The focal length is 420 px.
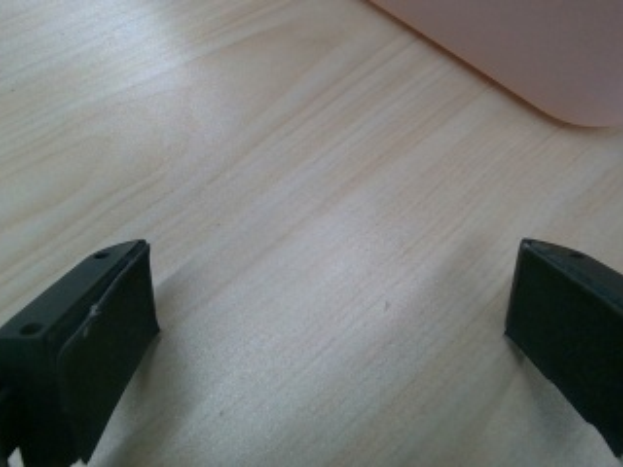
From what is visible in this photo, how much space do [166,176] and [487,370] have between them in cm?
10.9

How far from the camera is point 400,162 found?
140 millimetres

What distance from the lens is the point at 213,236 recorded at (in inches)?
4.90

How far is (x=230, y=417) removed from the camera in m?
0.103

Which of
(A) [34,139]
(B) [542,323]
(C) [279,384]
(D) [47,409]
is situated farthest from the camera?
(A) [34,139]

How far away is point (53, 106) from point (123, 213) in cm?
5.3

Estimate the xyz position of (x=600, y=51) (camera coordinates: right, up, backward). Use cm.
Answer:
(8.5, 5.3, -12.8)

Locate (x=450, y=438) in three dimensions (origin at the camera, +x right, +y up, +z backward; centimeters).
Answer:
(3.4, -5.0, -10.5)

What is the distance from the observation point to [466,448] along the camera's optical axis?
0.104m

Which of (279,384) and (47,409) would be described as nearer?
(47,409)

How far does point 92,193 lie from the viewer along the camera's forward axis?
0.421ft

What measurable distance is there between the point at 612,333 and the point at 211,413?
0.280 ft

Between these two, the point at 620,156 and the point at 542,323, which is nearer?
the point at 542,323

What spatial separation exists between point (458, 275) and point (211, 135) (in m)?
0.090

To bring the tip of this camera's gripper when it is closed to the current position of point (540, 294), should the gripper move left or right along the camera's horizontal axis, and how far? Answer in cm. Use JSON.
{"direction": "right", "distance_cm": 4.2}

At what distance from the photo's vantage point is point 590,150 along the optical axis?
0.147 m

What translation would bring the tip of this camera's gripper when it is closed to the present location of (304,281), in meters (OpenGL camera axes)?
(-0.006, -0.006, -0.006)

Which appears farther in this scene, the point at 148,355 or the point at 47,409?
the point at 148,355

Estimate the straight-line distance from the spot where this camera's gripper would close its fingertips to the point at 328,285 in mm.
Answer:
9

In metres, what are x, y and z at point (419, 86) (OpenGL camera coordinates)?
(0.039, 0.053, -0.156)

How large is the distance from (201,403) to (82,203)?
0.234ft

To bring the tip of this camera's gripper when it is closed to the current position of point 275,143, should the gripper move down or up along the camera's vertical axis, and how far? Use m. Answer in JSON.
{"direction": "up", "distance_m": 0.038}

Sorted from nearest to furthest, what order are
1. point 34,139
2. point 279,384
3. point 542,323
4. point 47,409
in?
point 47,409
point 542,323
point 279,384
point 34,139

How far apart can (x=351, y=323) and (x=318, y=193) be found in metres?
0.042

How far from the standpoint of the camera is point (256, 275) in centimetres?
12.0

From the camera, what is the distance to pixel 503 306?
0.122 m

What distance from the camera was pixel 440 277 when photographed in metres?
0.123
